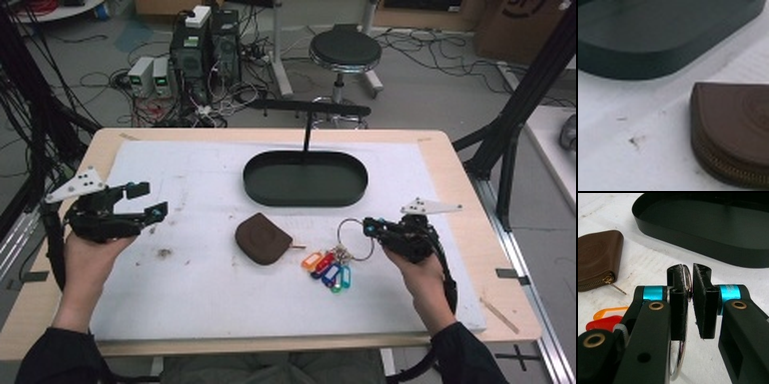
Would the brown pouch at column 749, row 130 be more than 200 millimetres from the camera in this shot?
Yes
What is the range offset of pixel column 762, row 46 behind pixel column 689, row 46? No need to be exact.
62 millimetres
What depth would a depth sensor at the camera report for pixel column 741, row 149? No need to be exact.
275 millimetres
Estimate the true distance between pixel column 651, row 60 and the brown pouch at column 749, row 130. No need to be exact.
100 millimetres
What's the distance to pixel column 651, row 60 from the camera position? No need to be exact.
340 millimetres
distance camera pixel column 746, row 132
No need to be exact.
289 millimetres
Say how far pixel column 651, row 115 is from pixel column 762, row 46. No need to be exact.
162 millimetres
